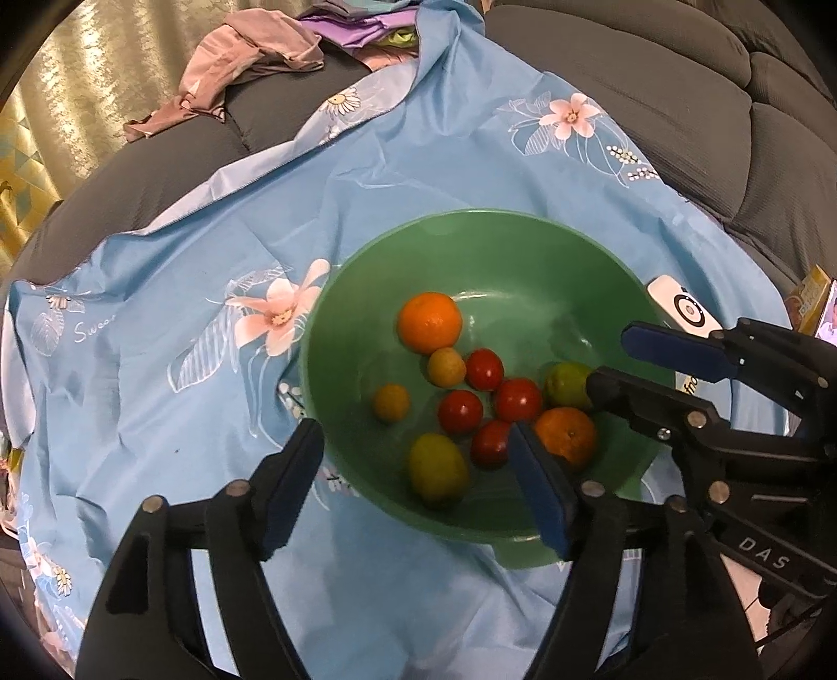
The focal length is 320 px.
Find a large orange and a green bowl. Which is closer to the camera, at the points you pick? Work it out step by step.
Large orange: pixel (431, 317), depth ≈ 21.6 cm
Green bowl: pixel (542, 296), depth ≈ 23.9 cm
Comparison: 21.6 < 23.9
Answer: large orange
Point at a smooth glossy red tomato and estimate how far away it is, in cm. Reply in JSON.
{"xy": [518, 400], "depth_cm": 18.7}
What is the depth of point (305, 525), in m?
0.178
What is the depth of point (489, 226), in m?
0.220
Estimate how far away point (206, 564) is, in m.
0.157
